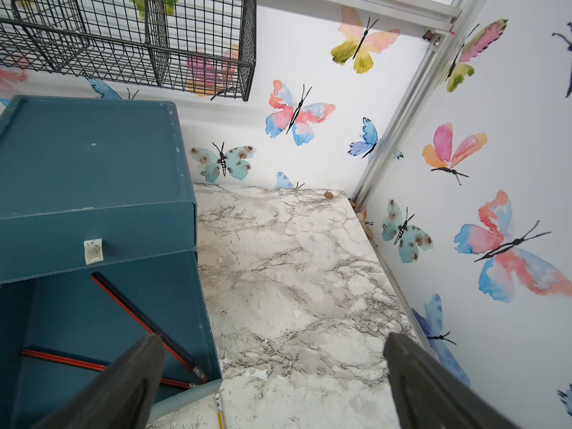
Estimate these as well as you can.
Find the distance between the surface at (x=435, y=166) and the surface at (x=56, y=234). Answer in m. Digits only.

0.59

Quick one: depth of the surface at (x=360, y=299)? Answer in m. Digits only.

0.47

I need to know if the surface at (x=56, y=234) is closer than 0.086 m to the camera. Yes or no?

no

